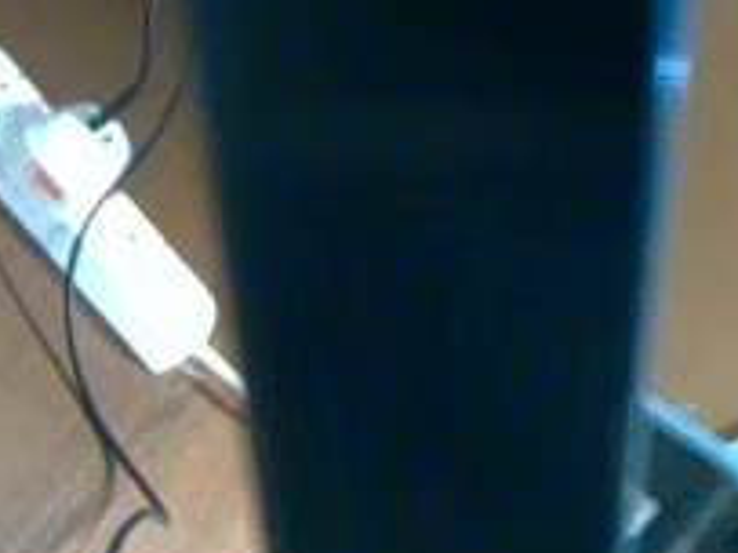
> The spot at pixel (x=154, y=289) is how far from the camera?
About 69.1 centimetres
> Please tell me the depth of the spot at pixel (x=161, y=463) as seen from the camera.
About 66.5 centimetres
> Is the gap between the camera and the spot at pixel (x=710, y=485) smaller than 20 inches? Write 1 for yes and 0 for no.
1
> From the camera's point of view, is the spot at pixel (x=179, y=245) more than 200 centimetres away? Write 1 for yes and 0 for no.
0
